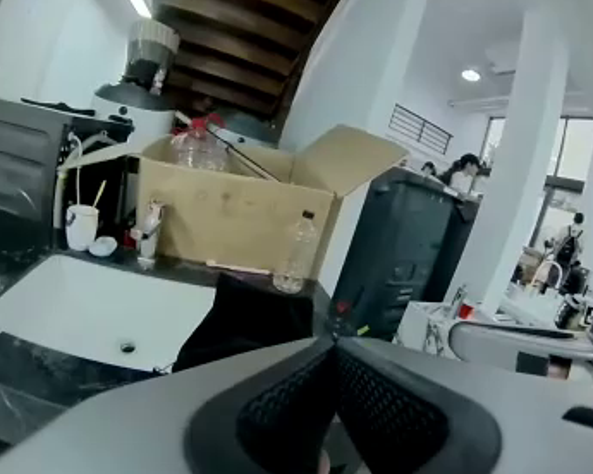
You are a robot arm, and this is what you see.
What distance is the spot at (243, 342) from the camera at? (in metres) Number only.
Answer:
0.38
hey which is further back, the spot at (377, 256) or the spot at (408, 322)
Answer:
spot at (377, 256)
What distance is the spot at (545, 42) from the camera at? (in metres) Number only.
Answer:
0.81
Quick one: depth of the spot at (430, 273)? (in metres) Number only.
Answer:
1.40
